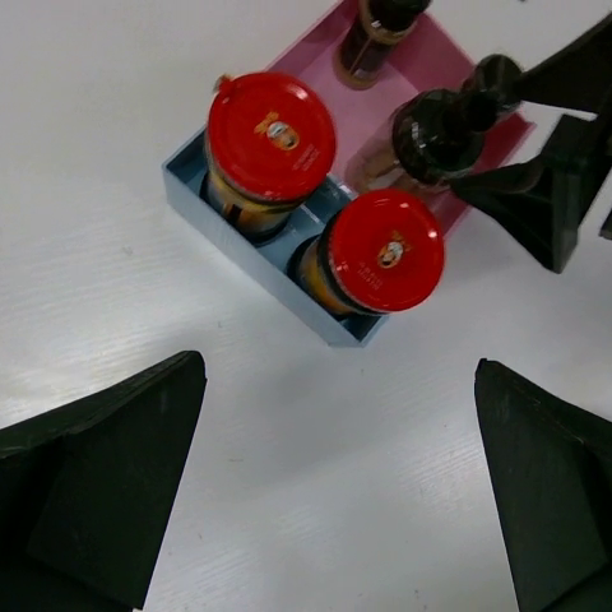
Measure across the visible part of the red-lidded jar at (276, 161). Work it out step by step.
Physical size ≈ 6.3 cm
Edges: (211, 105), (312, 192)
Size in pixels = √((312 − 211)² + (192 − 105)²) = 133 px
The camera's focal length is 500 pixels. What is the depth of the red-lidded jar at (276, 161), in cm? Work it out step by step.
Distance from the camera = focal length × physical size ÷ size in pixels = 500 × 6.3 ÷ 133 = 23.7 cm
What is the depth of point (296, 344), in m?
0.383
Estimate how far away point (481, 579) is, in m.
0.417
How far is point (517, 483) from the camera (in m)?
0.109
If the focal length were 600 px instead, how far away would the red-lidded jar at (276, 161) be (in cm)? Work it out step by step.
Distance from the camera = focal length × physical size ÷ size in pixels = 600 × 6.3 ÷ 133 = 28.4 cm
